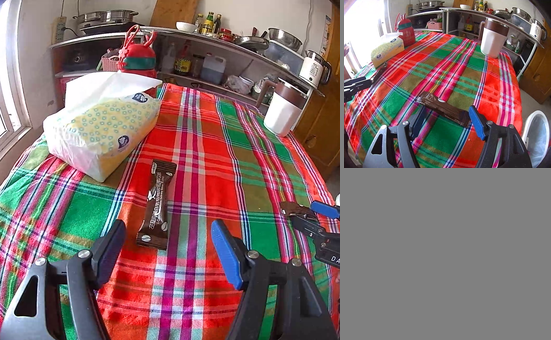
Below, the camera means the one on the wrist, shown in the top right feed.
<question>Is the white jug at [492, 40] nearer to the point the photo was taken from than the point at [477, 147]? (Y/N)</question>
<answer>N.</answer>
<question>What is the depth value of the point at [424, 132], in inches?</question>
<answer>3.9</answer>
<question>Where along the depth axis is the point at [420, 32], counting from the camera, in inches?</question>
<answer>37.5</answer>
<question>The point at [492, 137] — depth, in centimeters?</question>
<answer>5.1</answer>
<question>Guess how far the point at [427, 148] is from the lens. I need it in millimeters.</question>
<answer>84</answer>
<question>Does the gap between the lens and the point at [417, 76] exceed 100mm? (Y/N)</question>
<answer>Y.</answer>
